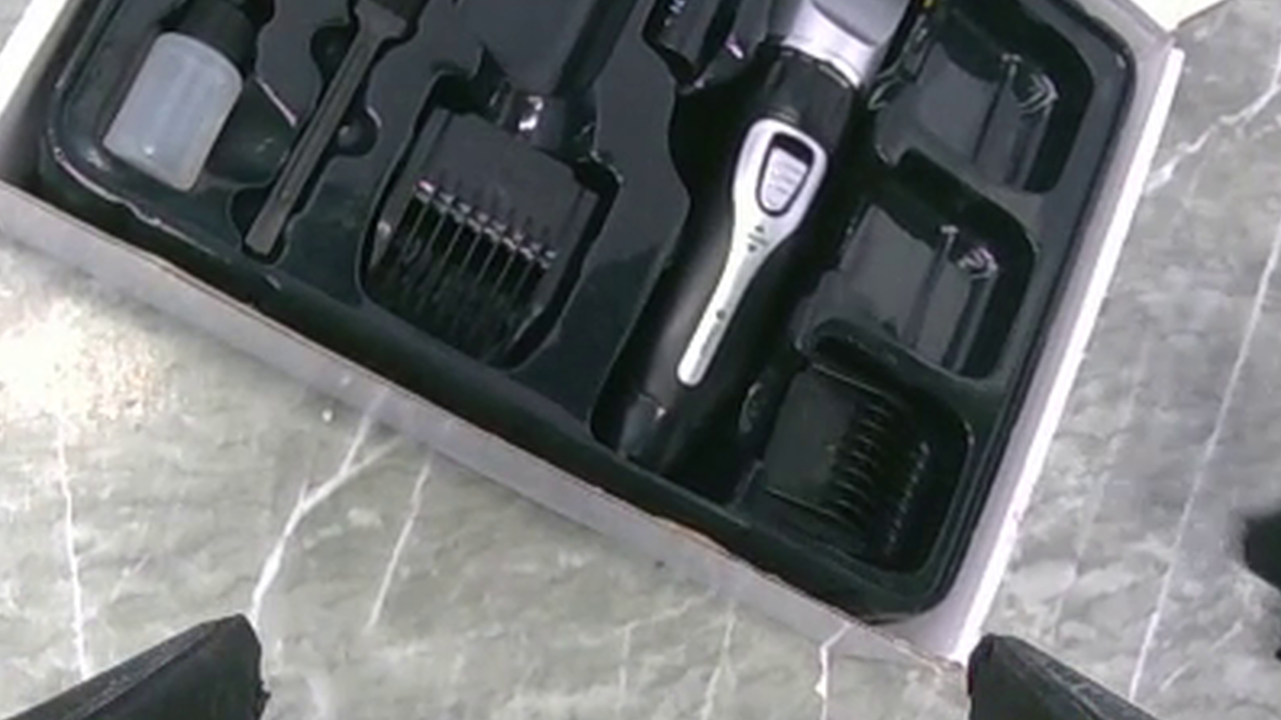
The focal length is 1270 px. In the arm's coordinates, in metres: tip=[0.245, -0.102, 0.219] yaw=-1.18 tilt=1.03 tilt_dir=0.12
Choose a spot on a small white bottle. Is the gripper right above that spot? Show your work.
Small white bottle: pixel (188, 85)
Where the gripper would land: (324, 629)
Offset right in the image ≈ -0.044 m
Offset up in the image ≈ 0.122 m
Image right, in the arm's axes = (cos(yaw), sin(yaw)) = (cos(-1.18), sin(-1.18)) = (0.381, -0.925)
Image up, in the arm's axes = (-sin(yaw), cos(yaw)) = (0.925, 0.381)
Move = offset right · image right + offset up · image up = -0.044 · (0.381, -0.925) + 0.122 · (0.925, 0.381) = (0.096, 0.087) m
New position = tip + move = (0.245, -0.102) + (0.096, 0.087) = (0.341, -0.015) m
Length of the move = √(0.096² + 0.087²) = 0.130 m
Lined up (within 0.02 m)? 0.130 ≥ 0.02, so no
